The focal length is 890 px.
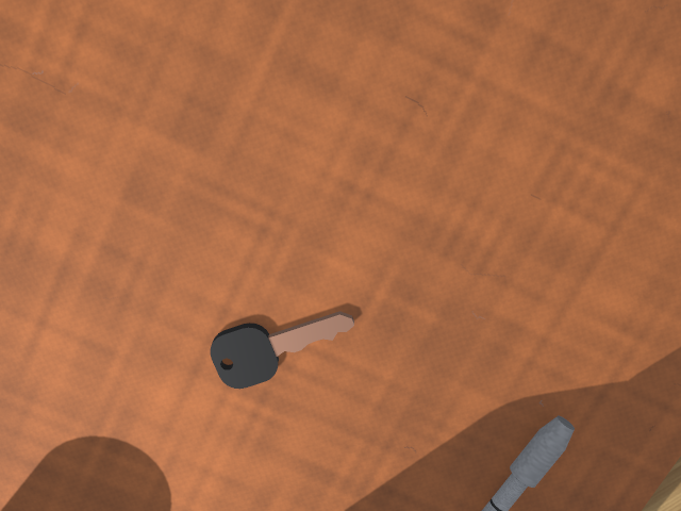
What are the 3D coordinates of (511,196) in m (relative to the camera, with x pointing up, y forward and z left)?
(0.017, 0.260, -0.050)

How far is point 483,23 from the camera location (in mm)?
244

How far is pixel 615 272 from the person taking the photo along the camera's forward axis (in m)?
0.267

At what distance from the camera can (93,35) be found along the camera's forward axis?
9.66 inches

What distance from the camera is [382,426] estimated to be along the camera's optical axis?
0.285 metres

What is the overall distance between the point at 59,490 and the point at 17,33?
0.148 m

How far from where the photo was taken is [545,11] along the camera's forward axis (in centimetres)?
24.3

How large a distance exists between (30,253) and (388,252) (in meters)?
0.108

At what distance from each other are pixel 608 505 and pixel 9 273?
8.09 inches

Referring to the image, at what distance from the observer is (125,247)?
266 millimetres

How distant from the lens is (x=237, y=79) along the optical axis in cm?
24.9

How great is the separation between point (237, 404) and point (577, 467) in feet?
0.367

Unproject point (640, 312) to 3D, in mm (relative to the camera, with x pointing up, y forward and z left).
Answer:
(-17, 272, -91)

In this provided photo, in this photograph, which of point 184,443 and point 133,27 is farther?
point 184,443

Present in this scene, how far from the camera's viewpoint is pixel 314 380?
280 millimetres

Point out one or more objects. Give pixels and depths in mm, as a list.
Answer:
- key (266, 348): 272 mm
- plug (533, 463): 278 mm
